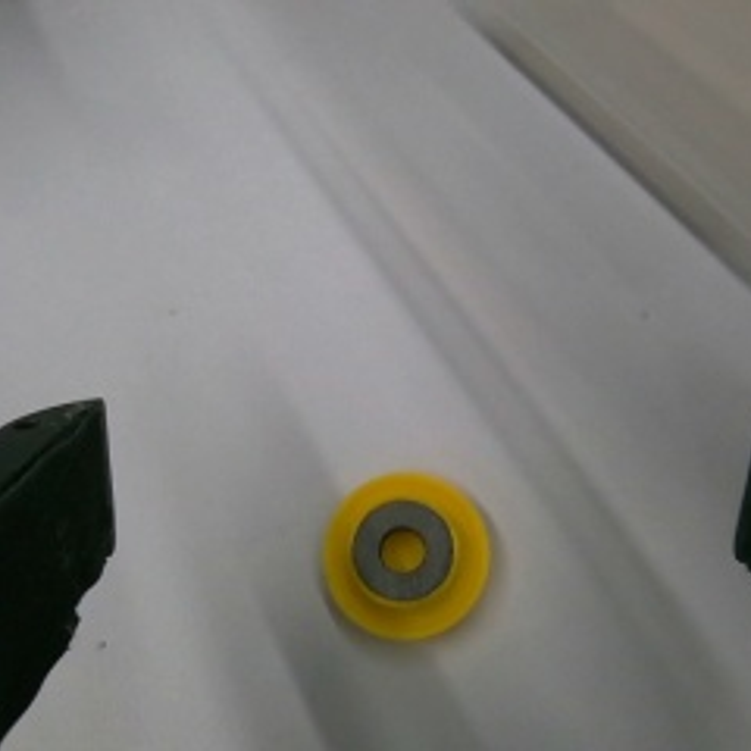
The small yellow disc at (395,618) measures thirty millimetres across.
